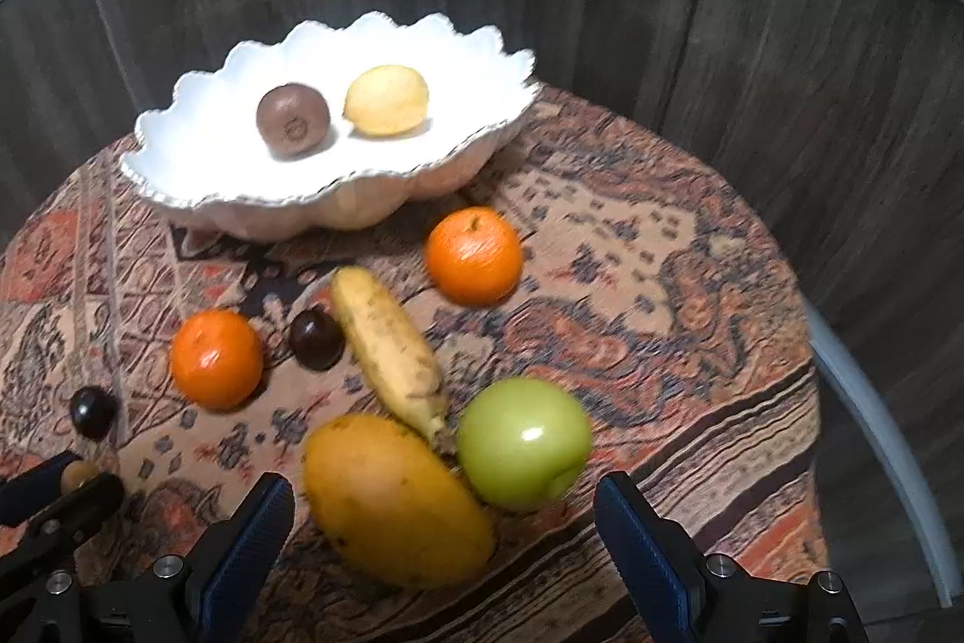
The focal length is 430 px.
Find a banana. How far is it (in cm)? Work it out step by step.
Pixel: (395, 356)
Edges: (364, 372), (420, 335)
Size in the image = sqrt((420 - 364)**2 + (372 - 335)**2) = 67 px
Physical size ~ 2.8 cm
Depth = focal length * physical size / size in the image = 430 * 2.8 / 67 = 18.0 cm
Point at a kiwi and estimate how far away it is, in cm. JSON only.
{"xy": [295, 119], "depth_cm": 24.7}
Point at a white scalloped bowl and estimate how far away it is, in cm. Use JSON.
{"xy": [201, 164], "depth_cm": 26.5}
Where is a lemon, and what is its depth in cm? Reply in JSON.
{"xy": [388, 97], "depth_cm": 25.1}
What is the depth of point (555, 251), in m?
0.228
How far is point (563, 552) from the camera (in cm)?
15.1
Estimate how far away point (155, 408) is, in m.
0.185
